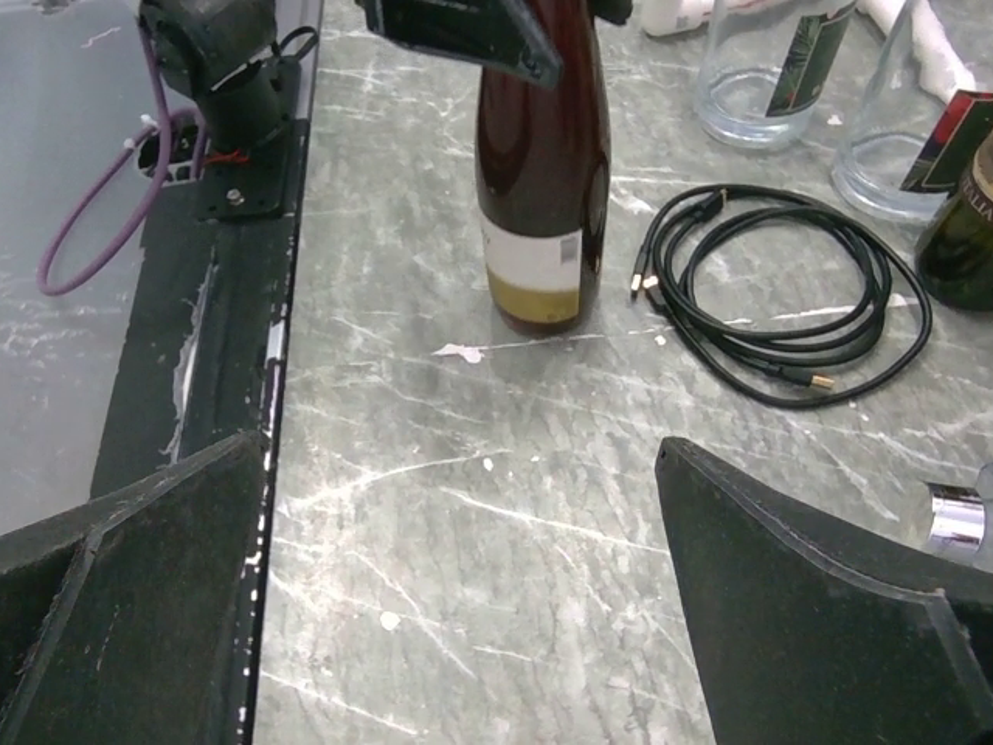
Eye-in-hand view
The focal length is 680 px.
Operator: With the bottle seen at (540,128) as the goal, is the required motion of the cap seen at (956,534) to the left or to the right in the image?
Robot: Left.
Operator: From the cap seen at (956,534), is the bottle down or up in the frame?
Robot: Up.
